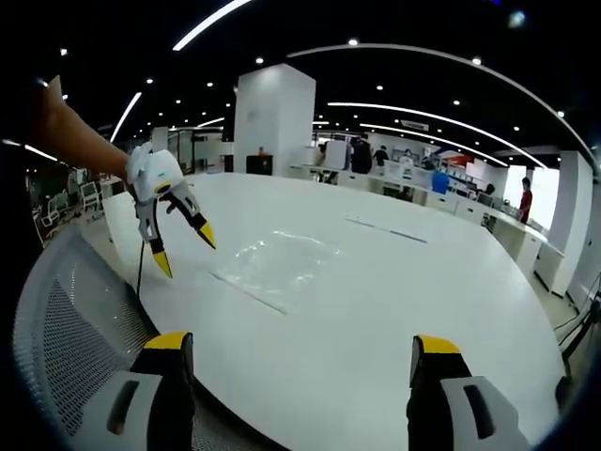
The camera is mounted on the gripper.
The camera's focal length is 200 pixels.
1. Which has the larger depth value, the spot at pixel <432, 293> or the spot at pixel <364, 401>?
The spot at pixel <432, 293>
2. Please tell me the depth of the spot at pixel <348, 176> as seen from the camera. Roughly is fine. Say it as you would aloud.
Two hundred thirty-nine centimetres
3. Is it the case that the spot at pixel <279, 320> is closer to the camera than the spot at pixel <449, 138>? Write 1 for yes and 0 for no.
1
4. What is the distance between the spot at pixel <432, 293> and the spot at pixel <364, 401>, measured point to point? Roughly is fine. Say it as you would aloud.
Twenty-five centimetres
5. If I drew a straight line from the spot at pixel <348, 176> to the spot at pixel <279, 320>, how long would it be? Roughly is fine. Say it as you would aloud.
Two hundred forty-two centimetres
6. Out of the spot at pixel <350, 270> and the spot at pixel <233, 297>, which is closer in?
The spot at pixel <233, 297>
7. What's the spatial distance between the spot at pixel <350, 270> and the spot at pixel <233, 297>? Roughly is fine. Say it as you would aloud.
Twenty-one centimetres
